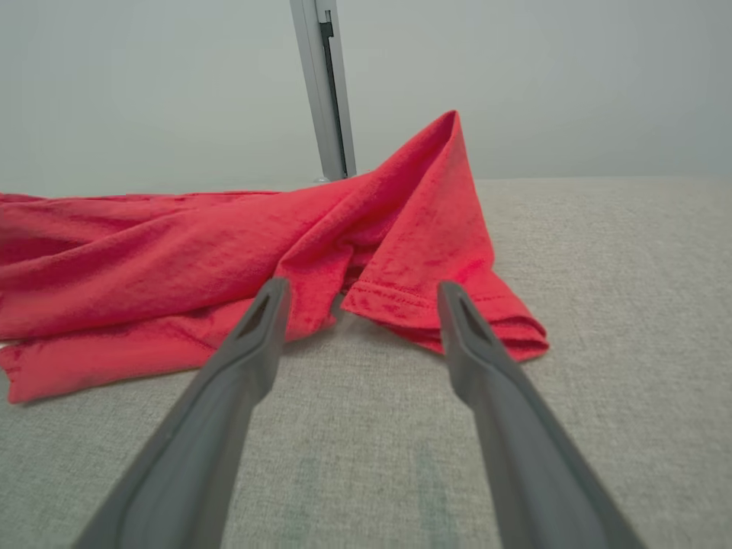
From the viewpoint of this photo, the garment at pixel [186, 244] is 8 in away.
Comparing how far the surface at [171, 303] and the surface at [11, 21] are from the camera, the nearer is the surface at [171, 303].
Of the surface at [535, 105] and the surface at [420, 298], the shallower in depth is the surface at [420, 298].
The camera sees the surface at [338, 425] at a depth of 7 in.
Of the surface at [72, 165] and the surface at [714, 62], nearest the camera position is the surface at [714, 62].
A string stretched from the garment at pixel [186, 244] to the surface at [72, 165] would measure 31 in.
